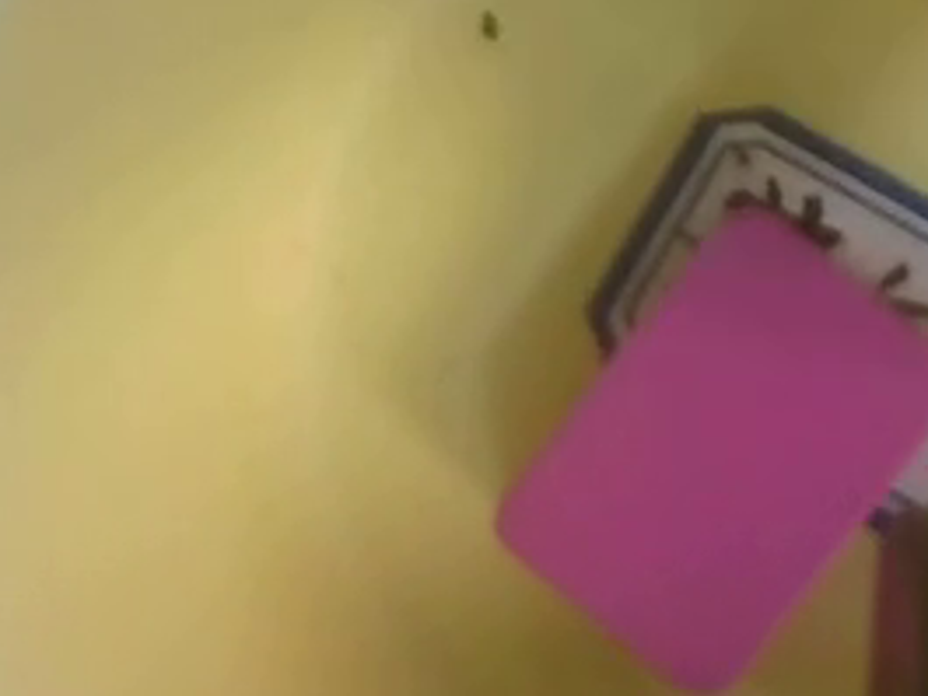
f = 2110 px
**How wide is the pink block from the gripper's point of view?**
0.022 meters

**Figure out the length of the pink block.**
0.032 meters

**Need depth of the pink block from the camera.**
0.159 meters

